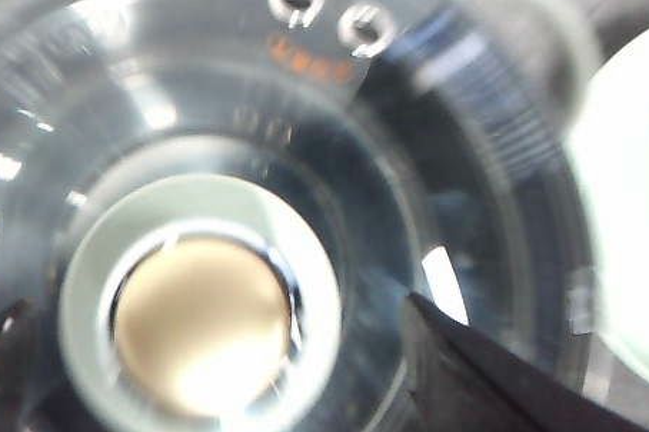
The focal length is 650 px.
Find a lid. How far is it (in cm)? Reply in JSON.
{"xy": [182, 203], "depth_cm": 15.2}
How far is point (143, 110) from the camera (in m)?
0.285
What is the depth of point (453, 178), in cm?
24.0
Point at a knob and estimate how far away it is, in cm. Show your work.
Position in the image: (199, 313)
Edge pixels: (140, 263), (266, 389)
Span in pixels = √((266 − 140)² + (389 − 263)²) = 178 px
Actual span ≈ 3.8 cm
Distance = focal length × actual span / span in pixels = 650 × 3.8 / 178 = 13.9 cm
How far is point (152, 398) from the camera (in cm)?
14.0
